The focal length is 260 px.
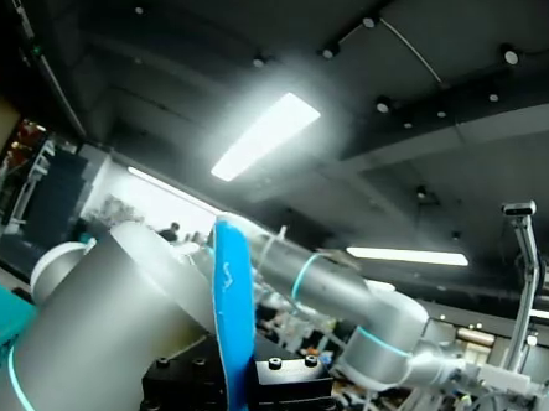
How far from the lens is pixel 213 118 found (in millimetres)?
3375

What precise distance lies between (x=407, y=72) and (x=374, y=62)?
28.4cm

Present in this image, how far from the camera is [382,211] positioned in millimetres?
3720

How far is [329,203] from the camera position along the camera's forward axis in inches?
167.31

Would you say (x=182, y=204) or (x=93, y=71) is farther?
(x=182, y=204)

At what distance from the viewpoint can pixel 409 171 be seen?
2.891 meters

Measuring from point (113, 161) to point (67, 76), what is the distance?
7.056 feet

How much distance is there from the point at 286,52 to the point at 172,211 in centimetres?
343.6

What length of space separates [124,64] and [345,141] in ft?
9.905

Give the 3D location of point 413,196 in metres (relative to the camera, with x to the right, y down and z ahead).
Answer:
(1.907, -0.184, 3.246)

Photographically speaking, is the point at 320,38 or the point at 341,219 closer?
the point at 320,38

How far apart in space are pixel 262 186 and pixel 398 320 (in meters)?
4.177

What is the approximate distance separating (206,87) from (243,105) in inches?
19.89

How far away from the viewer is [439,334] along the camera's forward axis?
14.216 feet

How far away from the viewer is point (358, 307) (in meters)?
0.444

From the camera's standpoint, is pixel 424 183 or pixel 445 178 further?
pixel 424 183

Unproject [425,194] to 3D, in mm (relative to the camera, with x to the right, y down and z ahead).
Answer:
(2023, -206, 3090)

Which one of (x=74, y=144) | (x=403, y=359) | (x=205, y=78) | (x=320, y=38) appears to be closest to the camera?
(x=403, y=359)

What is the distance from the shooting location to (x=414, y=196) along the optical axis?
3.235 metres

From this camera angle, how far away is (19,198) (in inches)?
96.19

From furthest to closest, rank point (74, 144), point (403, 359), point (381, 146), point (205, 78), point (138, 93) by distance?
point (74, 144)
point (138, 93)
point (205, 78)
point (381, 146)
point (403, 359)

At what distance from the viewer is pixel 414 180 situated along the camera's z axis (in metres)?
2.971

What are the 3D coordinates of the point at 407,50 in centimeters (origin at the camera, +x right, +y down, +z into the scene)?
(108.5, -125.9, 162.0)
